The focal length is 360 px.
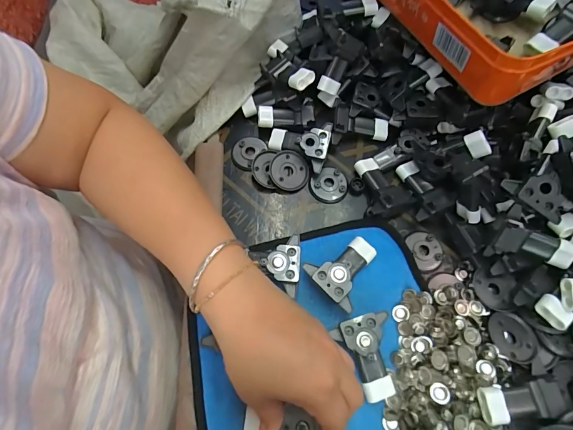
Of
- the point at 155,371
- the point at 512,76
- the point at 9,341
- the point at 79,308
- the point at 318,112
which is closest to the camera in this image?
the point at 9,341

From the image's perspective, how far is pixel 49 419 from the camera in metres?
0.24

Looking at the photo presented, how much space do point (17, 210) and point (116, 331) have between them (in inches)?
4.78

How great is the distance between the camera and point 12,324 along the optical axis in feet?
0.71

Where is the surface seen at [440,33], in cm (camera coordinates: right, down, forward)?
(14.6, -17.2, 32.6)

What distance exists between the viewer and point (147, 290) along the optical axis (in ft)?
1.15

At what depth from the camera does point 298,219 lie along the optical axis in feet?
1.23

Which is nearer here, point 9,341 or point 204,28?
point 9,341

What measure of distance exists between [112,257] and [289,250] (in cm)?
16.8

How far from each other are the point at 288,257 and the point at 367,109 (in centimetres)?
19.2

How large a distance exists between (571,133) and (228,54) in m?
0.33

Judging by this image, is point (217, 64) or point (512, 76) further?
point (217, 64)

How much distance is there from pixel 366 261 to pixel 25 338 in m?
0.27

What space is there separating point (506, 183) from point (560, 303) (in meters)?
0.11

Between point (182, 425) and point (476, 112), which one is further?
point (476, 112)

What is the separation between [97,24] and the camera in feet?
2.29

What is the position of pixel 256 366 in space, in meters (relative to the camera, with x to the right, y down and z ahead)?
(-0.019, 0.095, 0.239)

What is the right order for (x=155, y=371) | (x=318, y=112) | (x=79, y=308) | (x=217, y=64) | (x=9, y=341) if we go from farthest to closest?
(x=318, y=112) > (x=217, y=64) > (x=155, y=371) > (x=79, y=308) > (x=9, y=341)

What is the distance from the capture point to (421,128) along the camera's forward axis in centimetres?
39.0

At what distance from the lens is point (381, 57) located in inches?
15.14

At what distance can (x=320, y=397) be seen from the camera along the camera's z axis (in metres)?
0.23

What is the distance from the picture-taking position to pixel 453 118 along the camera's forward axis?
35.9 cm

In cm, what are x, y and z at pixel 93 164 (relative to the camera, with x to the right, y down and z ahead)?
(-14.9, -4.0, 27.7)
